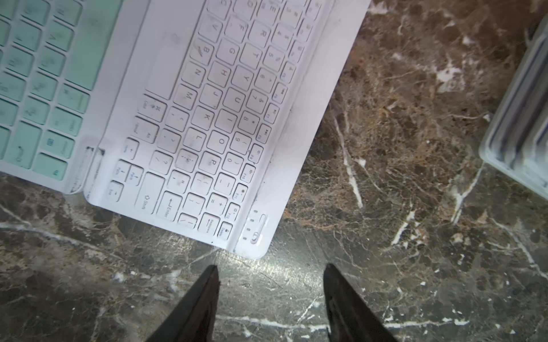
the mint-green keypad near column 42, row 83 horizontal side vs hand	Left.
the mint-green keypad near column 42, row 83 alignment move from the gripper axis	15.9 cm left, then 7.6 cm up.
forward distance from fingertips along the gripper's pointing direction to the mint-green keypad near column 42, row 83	8.2 cm.
